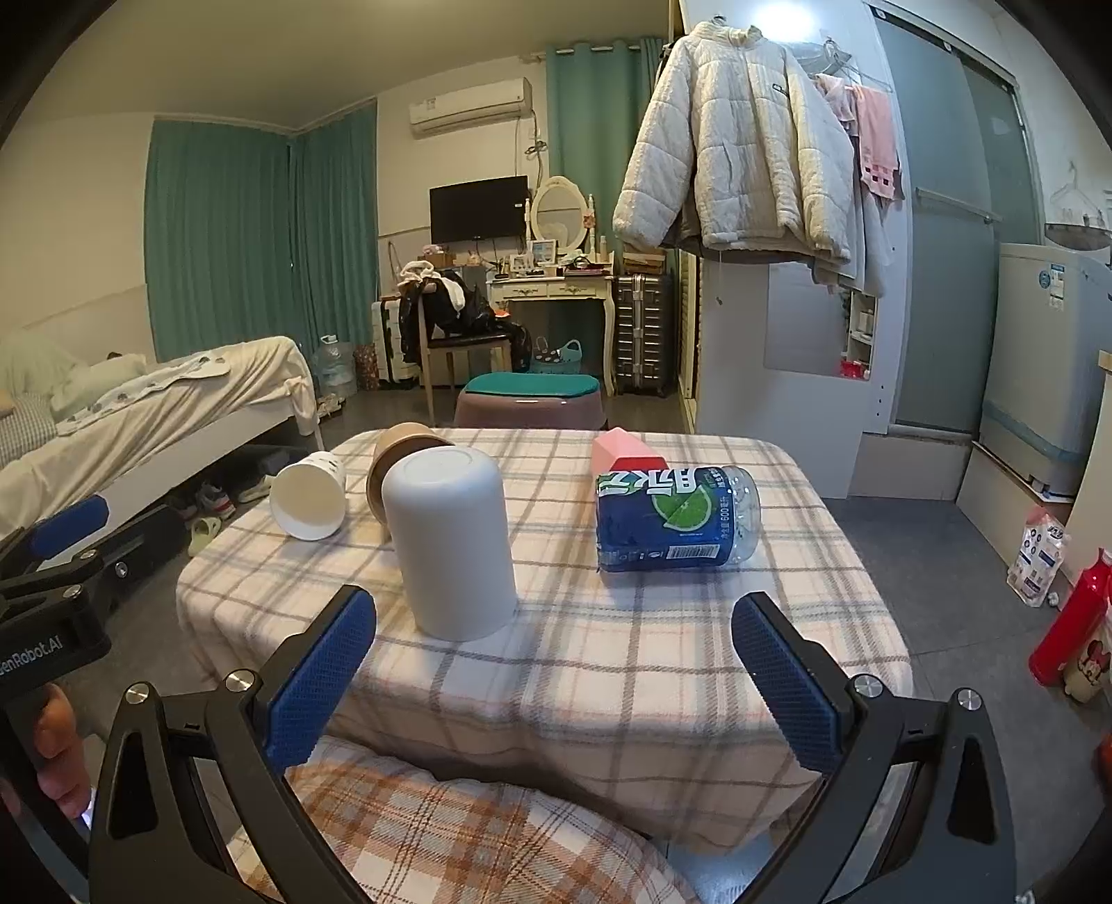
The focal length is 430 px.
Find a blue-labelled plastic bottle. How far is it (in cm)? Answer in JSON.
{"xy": [671, 519], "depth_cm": 26.2}
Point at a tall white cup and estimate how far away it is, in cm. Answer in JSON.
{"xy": [452, 543], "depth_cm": 21.4}
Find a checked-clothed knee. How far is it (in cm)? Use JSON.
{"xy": [445, 828], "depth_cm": 17.1}
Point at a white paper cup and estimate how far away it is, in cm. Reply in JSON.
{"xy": [310, 494], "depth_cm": 32.7}
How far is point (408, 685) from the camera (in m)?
0.207
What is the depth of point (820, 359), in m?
1.250
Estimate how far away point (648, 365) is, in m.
2.387
